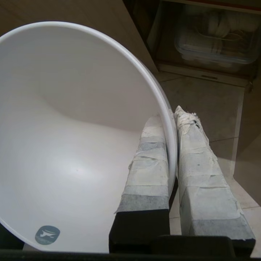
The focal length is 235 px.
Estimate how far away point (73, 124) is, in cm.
17.2
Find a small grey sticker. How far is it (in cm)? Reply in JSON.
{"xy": [47, 235], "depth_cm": 13.7}
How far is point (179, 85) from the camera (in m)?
1.138
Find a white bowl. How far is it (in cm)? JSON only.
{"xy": [56, 145], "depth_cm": 16.8}
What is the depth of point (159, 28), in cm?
96.2
